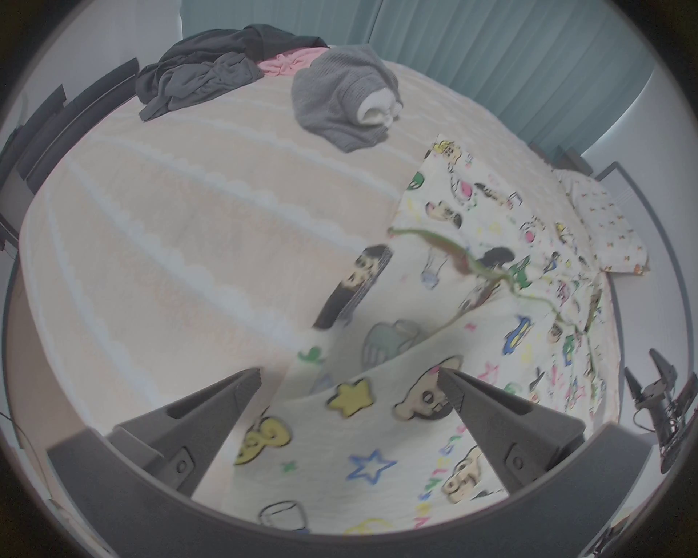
Q: Depth-wise, the point at column 248, row 392 or the point at column 366, row 168: which comes first?
A: The closer one is the point at column 248, row 392.
Q: Depth-wise, the point at column 177, row 259 or the point at column 307, row 196: which comes first?
A: The closer one is the point at column 177, row 259.
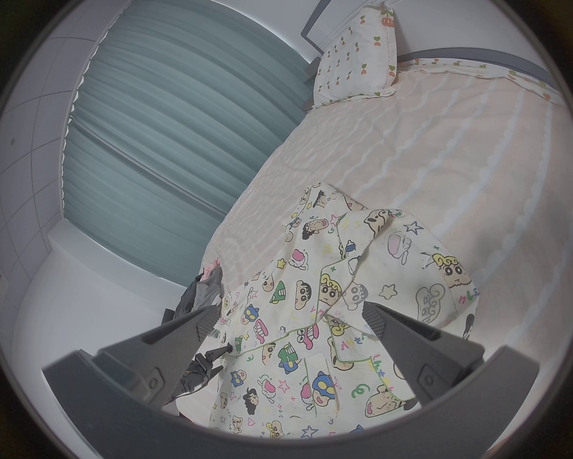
Q: Depth-wise, the point at column 200, row 217 or the point at column 415, row 219: which comes first?
A: The closer one is the point at column 415, row 219.
Q: Depth-wise, the point at column 292, row 129 or the point at column 352, row 140: which comes first?
A: The closer one is the point at column 352, row 140.
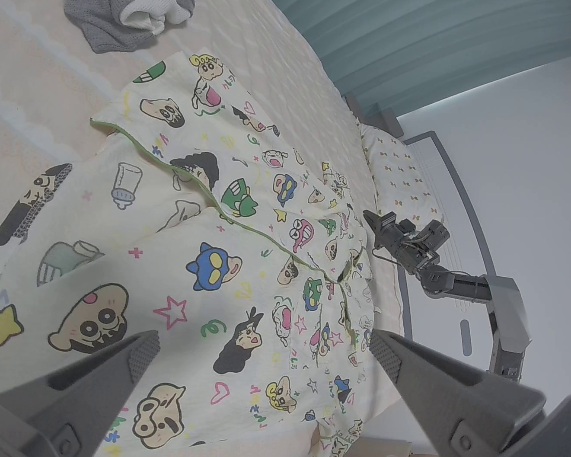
Q: Depth-wise, the point at column 133, row 140 or the point at column 265, row 177: which comes first?
A: The closer one is the point at column 133, row 140.
Q: Depth-wise, the point at column 86, row 279 or the point at column 410, row 331: which comes first?
A: The closer one is the point at column 86, row 279.
